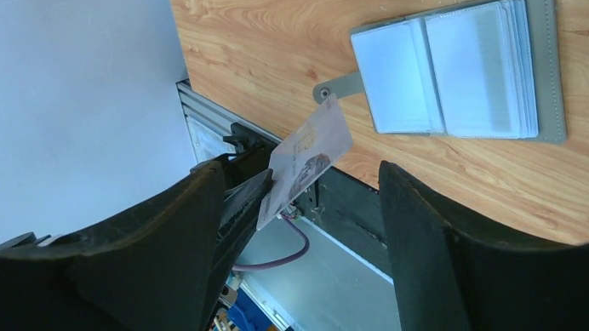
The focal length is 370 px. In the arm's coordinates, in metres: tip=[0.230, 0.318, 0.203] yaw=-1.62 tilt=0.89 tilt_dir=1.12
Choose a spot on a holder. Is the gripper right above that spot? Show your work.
Holder: at (463, 67)
Going straight down, the gripper lands at: (488, 58)
Gap right in the image: about -0.015 m
Gap up in the image: about -0.011 m
Image right, in the arm's axes = (cos(yaw), sin(yaw)) = (cos(-1.62), sin(-1.62)) = (-0.049, -0.999)
Image up, in the arm's axes = (-sin(yaw), cos(yaw)) = (0.999, -0.049)
Move = gap right * image right + gap up * image up = -0.015 * (-0.049, -0.999) + (-0.011) * (0.999, -0.049) = (-0.010, 0.016) m
Goal = tip + move = (0.230, 0.318) + (-0.010, 0.016) = (0.220, 0.334) m
Length of the move = sqrt((-0.010)^2 + 0.016^2) = 0.019 m
Lined up (within 0.02 m)? 0.019 < 0.02, so yes
